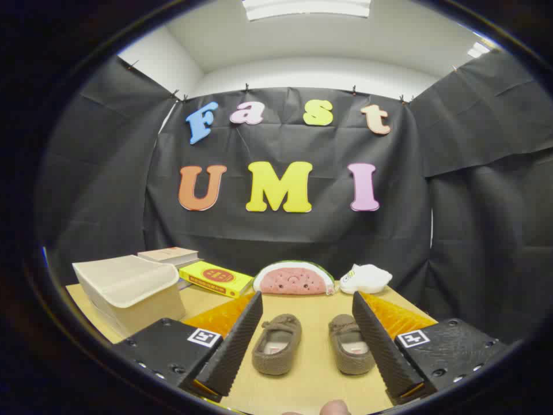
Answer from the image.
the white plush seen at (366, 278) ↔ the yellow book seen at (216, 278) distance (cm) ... 55.2
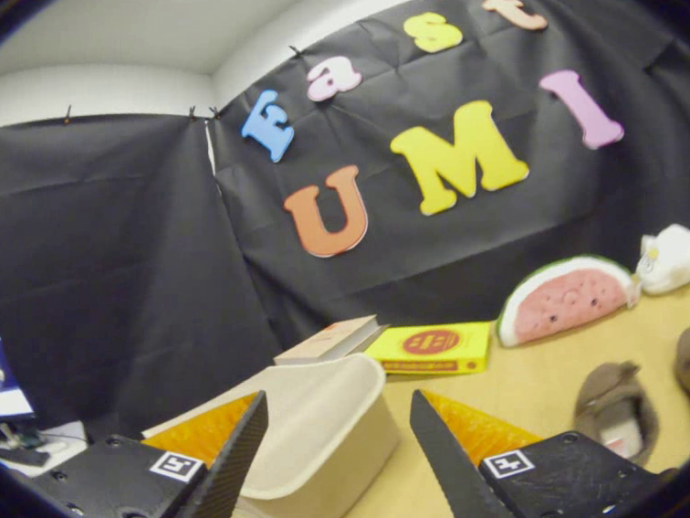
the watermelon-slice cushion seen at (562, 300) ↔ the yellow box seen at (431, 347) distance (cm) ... 29.0
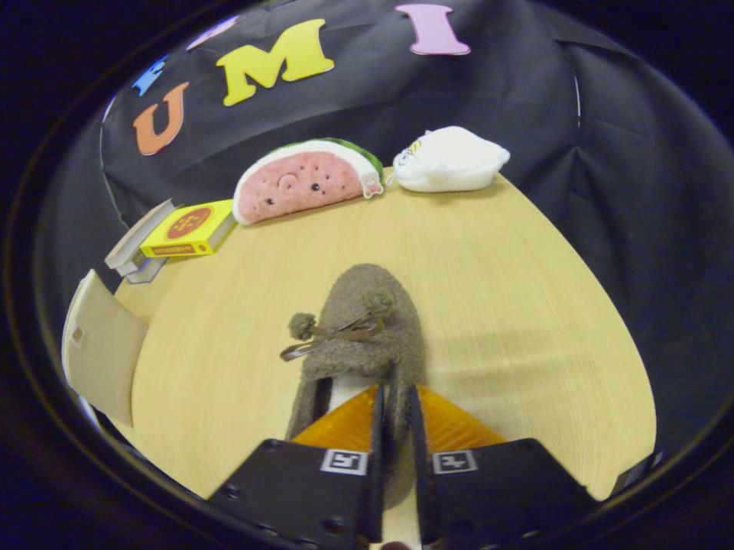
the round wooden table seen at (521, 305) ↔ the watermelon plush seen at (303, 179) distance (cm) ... 40.4
